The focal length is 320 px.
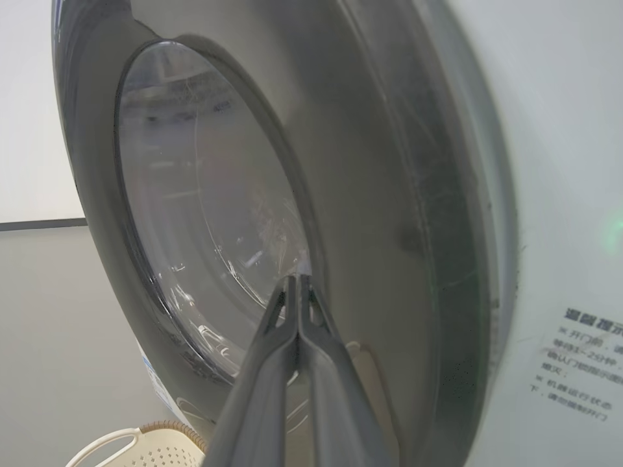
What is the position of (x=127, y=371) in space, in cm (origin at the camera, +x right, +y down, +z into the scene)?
(-41.6, 31.4, 68.4)

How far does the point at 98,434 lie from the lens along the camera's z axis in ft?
1.796

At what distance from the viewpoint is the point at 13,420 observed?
22.00 inches

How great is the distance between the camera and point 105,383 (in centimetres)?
65.1

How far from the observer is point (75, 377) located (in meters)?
0.663

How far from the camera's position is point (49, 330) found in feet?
2.613

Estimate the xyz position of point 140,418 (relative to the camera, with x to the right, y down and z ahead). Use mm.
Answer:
(-329, 358, 583)

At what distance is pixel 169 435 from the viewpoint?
43.6 cm

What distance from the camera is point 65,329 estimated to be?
0.802 m

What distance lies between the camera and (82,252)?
3.918 ft
